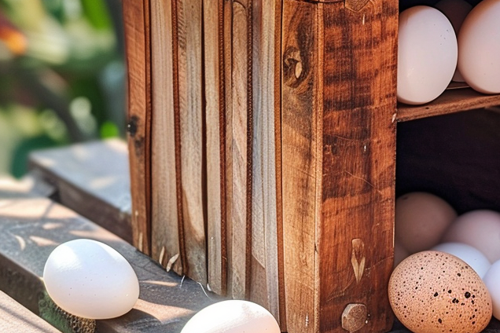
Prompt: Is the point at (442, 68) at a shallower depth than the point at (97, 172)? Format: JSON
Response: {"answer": true}

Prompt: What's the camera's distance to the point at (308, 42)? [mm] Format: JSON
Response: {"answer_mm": 817}

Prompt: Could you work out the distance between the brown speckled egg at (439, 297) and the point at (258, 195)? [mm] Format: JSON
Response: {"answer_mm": 116}

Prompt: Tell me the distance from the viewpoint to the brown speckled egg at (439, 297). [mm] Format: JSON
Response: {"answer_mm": 830}

